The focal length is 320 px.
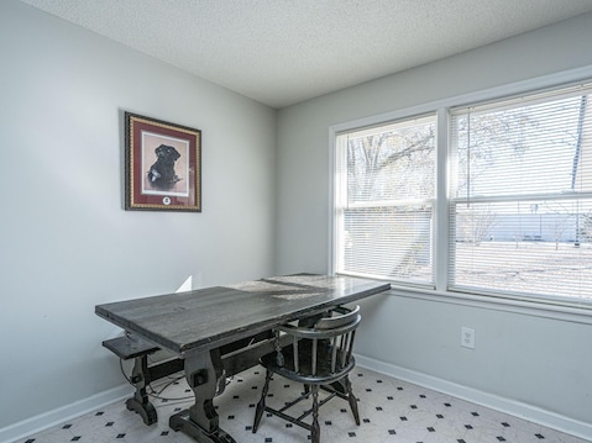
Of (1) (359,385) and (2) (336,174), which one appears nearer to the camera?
(1) (359,385)

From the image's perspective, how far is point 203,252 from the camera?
9.55 ft

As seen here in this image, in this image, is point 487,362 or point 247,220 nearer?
point 487,362

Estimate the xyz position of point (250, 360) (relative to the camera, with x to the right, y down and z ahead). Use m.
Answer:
(-0.32, 0.98, 2.25)

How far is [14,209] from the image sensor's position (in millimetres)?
1956

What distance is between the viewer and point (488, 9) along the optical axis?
1928 mm

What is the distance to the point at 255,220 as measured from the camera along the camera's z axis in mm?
3415

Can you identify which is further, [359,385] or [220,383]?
[359,385]

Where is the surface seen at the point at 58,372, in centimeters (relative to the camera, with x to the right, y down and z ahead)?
(-151, 97, 210)

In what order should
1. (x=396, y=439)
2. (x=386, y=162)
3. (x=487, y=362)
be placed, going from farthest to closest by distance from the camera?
(x=386, y=162) > (x=487, y=362) > (x=396, y=439)

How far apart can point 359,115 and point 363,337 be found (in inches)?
80.0

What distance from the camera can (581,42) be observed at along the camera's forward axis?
76.6 inches

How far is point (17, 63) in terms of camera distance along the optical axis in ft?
6.54

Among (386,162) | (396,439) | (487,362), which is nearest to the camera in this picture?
(396,439)

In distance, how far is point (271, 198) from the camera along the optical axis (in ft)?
11.8

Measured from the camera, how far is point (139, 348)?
6.67ft

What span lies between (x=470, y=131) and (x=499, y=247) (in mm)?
882

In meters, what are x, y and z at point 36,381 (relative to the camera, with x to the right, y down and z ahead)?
(-1.58, 0.99, 2.01)

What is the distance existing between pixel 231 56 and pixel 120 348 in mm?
2200

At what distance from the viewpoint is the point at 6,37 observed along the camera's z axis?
1958 millimetres

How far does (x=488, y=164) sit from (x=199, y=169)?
2.29 metres

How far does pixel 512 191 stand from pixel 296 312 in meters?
1.70

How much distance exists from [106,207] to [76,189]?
8.5 inches
